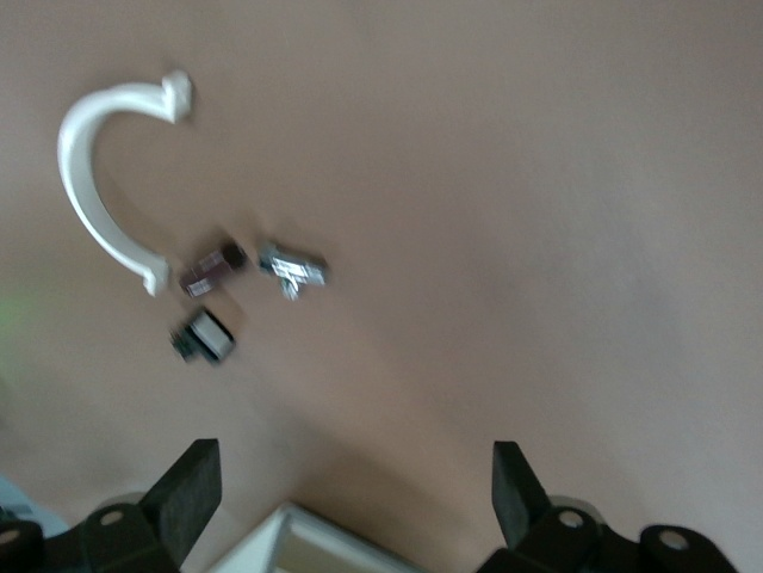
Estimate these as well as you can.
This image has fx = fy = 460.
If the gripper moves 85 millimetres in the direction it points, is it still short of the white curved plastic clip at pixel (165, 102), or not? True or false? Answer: True.
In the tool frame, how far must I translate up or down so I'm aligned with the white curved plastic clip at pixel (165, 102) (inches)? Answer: 7.3 up
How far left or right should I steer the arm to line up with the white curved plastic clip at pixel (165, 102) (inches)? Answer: 6.0 left
